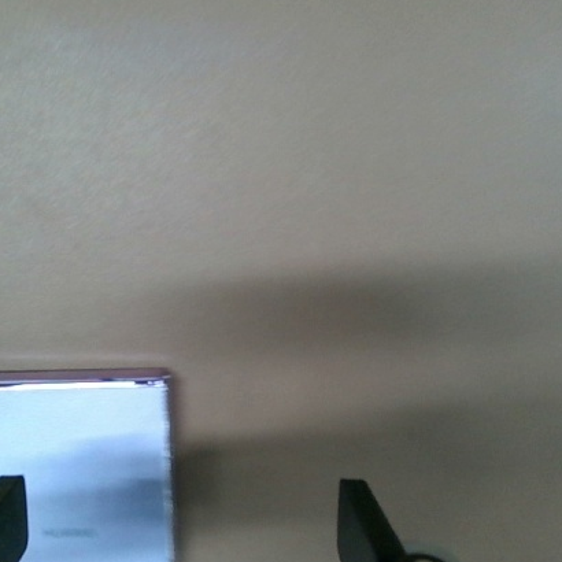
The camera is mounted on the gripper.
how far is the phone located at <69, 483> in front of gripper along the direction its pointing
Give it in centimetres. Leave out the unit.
2.4
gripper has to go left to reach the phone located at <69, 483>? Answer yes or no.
Yes.
